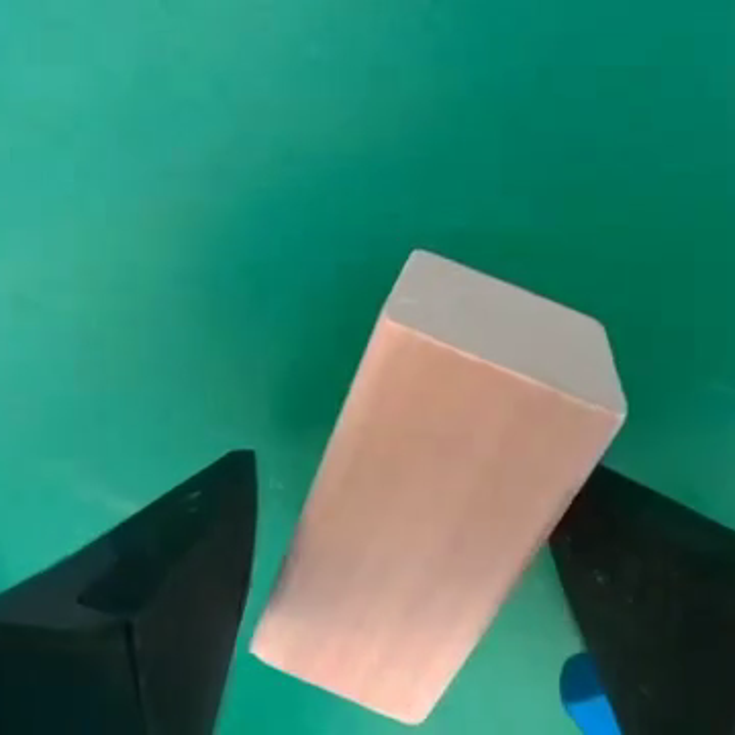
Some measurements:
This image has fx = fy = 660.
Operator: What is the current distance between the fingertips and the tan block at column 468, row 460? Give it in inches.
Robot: 1.2
